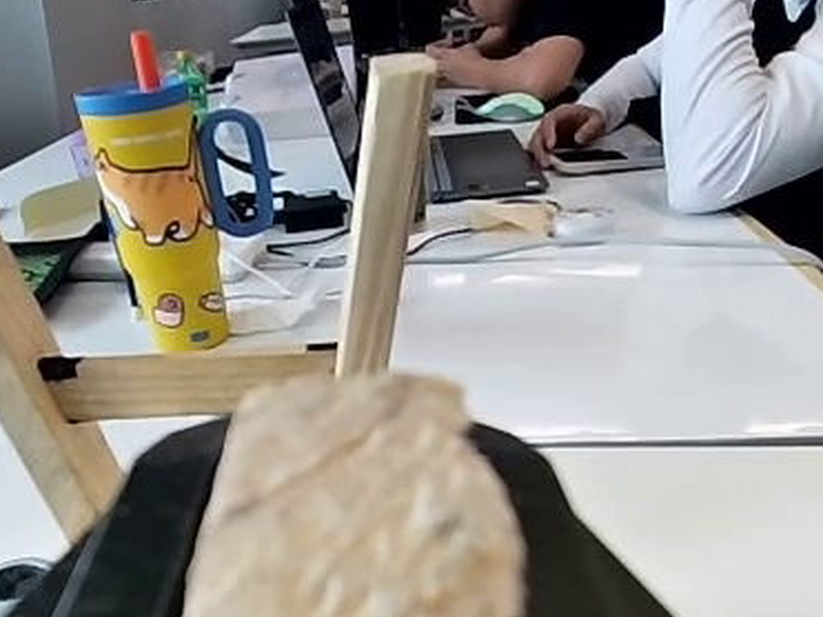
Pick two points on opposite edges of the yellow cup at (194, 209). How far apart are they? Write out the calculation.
True span ≈ 19.1 cm
Opposite edges: (160, 89), (228, 326)
Span in pixels = √((228 - 160)² + (326 - 89)²) = 247 px
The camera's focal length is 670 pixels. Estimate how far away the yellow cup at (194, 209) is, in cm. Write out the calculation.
Depth = focal length × true span / span in pixels = 670 × 19.1 / 247 = 51.8 cm
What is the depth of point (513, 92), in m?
1.249
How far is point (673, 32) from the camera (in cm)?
67.5
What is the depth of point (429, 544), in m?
0.068
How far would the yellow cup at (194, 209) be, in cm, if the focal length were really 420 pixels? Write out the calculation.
Depth = focal length × true span / span in pixels = 420 × 19.1 / 247 = 32.5 cm
